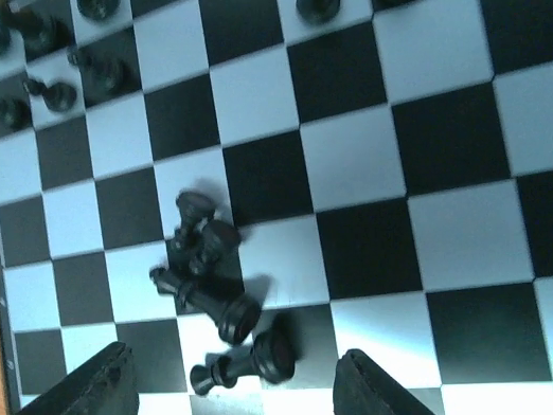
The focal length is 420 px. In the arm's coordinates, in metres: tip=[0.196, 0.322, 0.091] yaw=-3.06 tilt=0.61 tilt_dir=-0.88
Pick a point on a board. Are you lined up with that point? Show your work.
Board: at (384, 149)
Going straight down, the gripper lands at: (302, 311)
Gap right in the picture ≈ 0.029 m
Gap up in the picture ≈ 0.057 m
Picture right, in the arm's axes = (cos(yaw), sin(yaw)) = (cos(-3.06), sin(-3.06)) = (-0.997, -0.082)
Picture up, in the arm's axes = (-sin(yaw), cos(yaw)) = (0.082, -0.997)
Move = gap right · picture right + gap up · picture up = 0.029 · (-0.997, -0.082) + 0.057 · (0.082, -0.997) = (-0.024, -0.059) m
Target = tip + move = (0.196, 0.322) + (-0.024, -0.059) = (0.172, 0.263) m
Length of the move = √((-0.024)² + (-0.059)²) = 0.064 m
Lined up (within 0.02 m)? 0.064 ≥ 0.02, so no
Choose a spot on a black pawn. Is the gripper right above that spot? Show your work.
Black pawn: at (317, 4)
Going straight down, the gripper lands at: (302, 311)
Gap right in the picture ≈ 0.007 m
Gap up in the picture ≈ 0.109 m
Picture right, in the arm's axes = (cos(yaw), sin(yaw)) = (cos(-3.06), sin(-3.06)) = (-0.997, -0.082)
Picture up, in the arm's axes = (-sin(yaw), cos(yaw)) = (0.082, -0.997)
Move = gap right · picture right + gap up · picture up = 0.007 · (-0.997, -0.082) + 0.109 · (0.082, -0.997) = (0.002, -0.109) m
Target = tip + move = (0.196, 0.322) + (0.002, -0.109) = (0.198, 0.213) m
Length of the move = √(0.002² + (-0.109)²) = 0.109 m
Lined up (within 0.02 m)? 0.109 ≥ 0.02, so no
